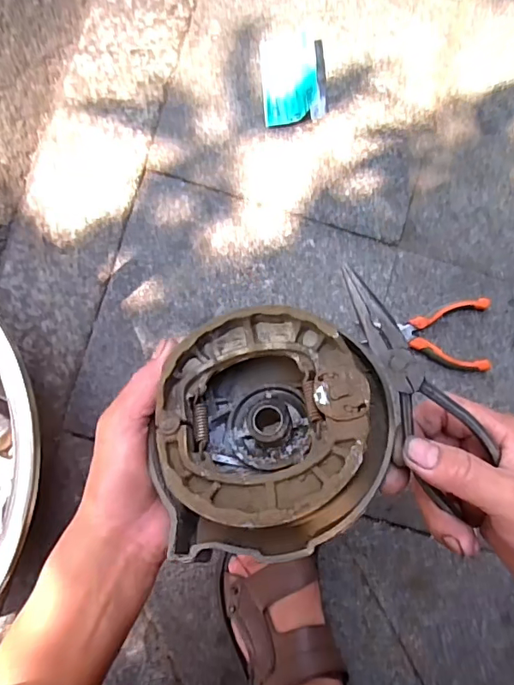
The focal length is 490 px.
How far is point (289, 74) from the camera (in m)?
0.540
